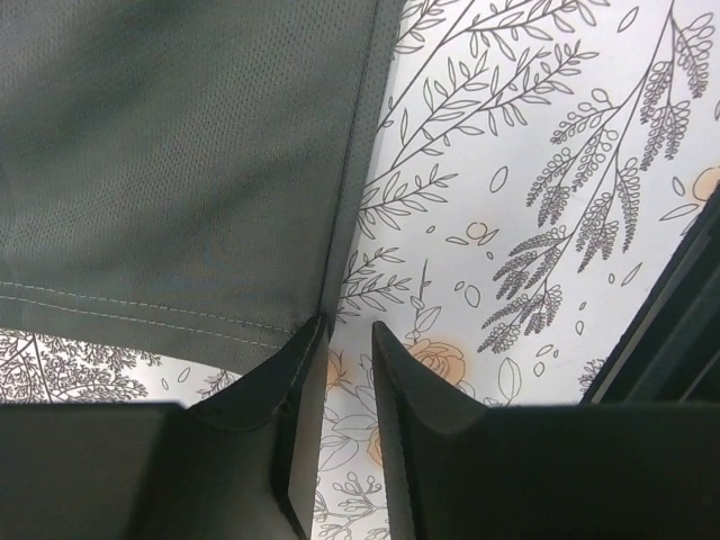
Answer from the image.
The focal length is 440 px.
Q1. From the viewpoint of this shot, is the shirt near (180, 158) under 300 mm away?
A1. yes

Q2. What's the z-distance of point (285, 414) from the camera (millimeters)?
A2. I'd say 71 mm.

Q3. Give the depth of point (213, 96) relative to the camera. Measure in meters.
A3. That's 0.115 m.

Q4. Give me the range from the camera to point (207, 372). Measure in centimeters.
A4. Somewhere near 16.4 cm.

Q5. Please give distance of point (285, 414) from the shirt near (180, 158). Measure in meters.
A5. Estimated: 0.084 m.

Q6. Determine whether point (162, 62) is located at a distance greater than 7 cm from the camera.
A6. yes

